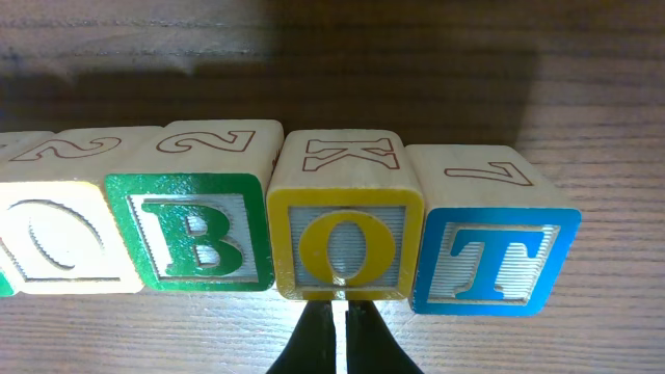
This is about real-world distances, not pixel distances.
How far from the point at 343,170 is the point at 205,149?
0.029 meters

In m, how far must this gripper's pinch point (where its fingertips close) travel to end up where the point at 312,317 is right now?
0.024

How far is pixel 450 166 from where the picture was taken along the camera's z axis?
77mm

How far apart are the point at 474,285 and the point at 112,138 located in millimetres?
90

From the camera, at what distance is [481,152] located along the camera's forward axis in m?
0.083

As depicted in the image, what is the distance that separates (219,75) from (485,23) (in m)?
0.063

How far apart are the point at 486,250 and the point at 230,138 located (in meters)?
0.059

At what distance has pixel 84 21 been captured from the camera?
0.077 m

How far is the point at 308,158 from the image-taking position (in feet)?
0.238

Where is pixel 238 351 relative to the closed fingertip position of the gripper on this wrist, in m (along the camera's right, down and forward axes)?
(-0.036, 0.032, 0.040)

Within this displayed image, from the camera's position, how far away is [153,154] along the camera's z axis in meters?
0.069

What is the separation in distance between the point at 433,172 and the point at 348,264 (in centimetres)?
2.7

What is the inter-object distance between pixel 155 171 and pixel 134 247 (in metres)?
0.019

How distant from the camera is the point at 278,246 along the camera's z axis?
67 millimetres

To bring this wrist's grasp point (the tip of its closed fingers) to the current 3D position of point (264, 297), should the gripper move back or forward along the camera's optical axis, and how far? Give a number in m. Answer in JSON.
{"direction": "forward", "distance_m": 0.025}

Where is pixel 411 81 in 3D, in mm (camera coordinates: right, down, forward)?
(20, -25, 82)

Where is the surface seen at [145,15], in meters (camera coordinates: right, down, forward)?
(-0.042, -0.039, 0.076)

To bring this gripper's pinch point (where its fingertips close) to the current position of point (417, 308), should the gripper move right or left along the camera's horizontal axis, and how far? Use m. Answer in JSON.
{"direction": "right", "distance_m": 0.020}

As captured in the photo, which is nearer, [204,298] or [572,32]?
[572,32]

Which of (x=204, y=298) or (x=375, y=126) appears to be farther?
(x=204, y=298)

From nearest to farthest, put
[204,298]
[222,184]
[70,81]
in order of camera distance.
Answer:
[222,184] → [70,81] → [204,298]

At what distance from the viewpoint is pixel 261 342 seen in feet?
0.431

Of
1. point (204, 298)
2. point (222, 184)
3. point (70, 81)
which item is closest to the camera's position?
point (222, 184)

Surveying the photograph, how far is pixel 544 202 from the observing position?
0.210 feet

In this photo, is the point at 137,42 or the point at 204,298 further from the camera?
the point at 204,298

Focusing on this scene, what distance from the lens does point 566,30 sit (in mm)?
75

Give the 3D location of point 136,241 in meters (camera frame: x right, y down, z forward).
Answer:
(-0.039, 0.011, 0.068)
